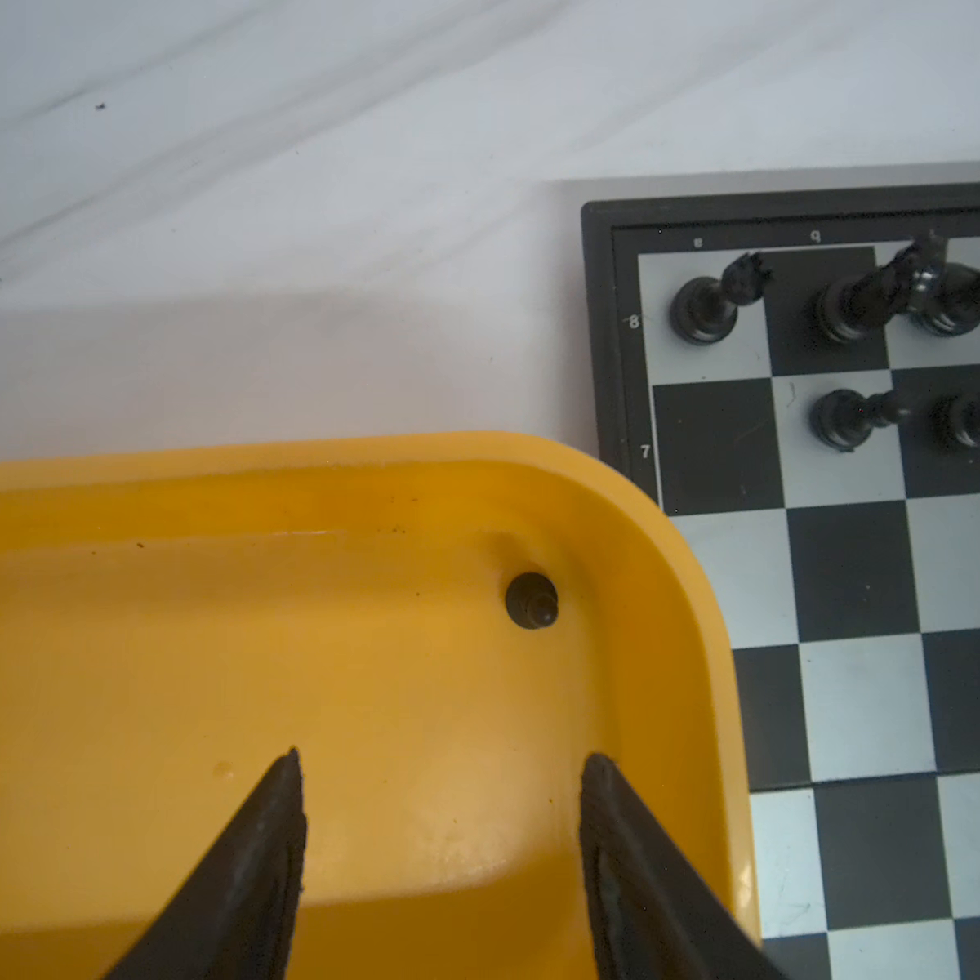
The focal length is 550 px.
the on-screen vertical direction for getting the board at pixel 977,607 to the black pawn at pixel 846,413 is up
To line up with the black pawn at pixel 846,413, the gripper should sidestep right.
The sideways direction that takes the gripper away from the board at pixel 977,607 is left.
